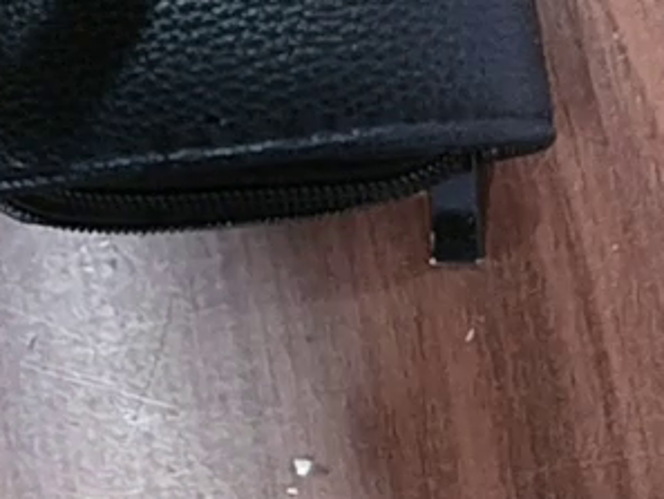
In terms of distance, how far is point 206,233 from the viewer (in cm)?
14.0

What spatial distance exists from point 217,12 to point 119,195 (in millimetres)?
30

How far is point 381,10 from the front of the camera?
10.3 centimetres

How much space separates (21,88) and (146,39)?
0.064 ft

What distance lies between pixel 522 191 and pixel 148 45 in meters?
0.07

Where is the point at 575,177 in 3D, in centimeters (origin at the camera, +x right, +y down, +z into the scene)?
(4.4, -1.3, 13.1)

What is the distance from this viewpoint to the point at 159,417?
5.61 inches

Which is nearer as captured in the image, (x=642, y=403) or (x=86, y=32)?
(x=86, y=32)

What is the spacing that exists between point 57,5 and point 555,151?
8.7cm

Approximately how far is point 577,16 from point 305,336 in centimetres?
7.7

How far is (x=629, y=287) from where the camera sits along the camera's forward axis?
0.13 metres

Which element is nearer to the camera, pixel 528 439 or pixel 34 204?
pixel 34 204

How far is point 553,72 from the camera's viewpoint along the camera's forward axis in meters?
0.13

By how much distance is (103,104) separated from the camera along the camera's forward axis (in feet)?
0.33

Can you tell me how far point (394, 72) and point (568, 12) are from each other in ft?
0.16

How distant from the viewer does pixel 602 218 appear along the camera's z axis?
5.16 inches

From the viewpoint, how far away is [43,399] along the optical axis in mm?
146

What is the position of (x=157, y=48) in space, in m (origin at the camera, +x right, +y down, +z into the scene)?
(-0.024, -0.028, 0.101)

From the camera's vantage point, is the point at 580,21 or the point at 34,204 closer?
the point at 34,204

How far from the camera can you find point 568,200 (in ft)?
0.43

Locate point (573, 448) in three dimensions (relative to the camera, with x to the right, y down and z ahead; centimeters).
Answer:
(4.5, 3.7, 13.3)
